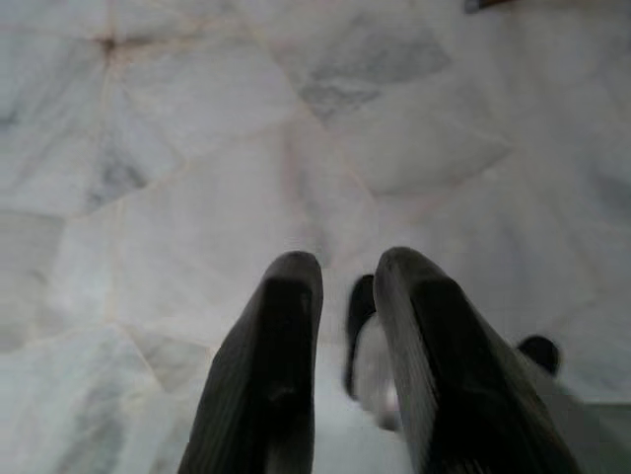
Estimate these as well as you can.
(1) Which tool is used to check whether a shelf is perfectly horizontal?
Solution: A spirit level
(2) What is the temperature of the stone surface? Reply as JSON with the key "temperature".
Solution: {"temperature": "can't tell from the photo"}
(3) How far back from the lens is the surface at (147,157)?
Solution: About 709 millimeters
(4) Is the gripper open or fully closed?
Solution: Open
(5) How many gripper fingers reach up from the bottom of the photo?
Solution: Two gripper fingers reach up from the bottom.
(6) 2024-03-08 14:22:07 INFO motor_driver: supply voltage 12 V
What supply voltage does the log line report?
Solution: 12 V
